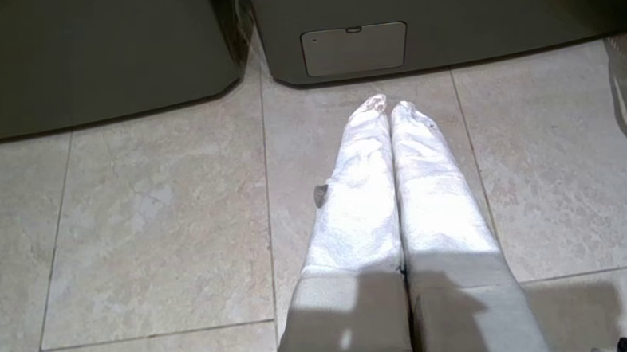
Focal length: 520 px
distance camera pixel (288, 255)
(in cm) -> 78.2 cm
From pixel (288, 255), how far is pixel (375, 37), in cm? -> 35.2 cm
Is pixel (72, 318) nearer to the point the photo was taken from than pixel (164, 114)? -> yes
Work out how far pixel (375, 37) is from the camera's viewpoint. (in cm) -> 79.3 cm
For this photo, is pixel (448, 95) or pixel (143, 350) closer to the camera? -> pixel (143, 350)
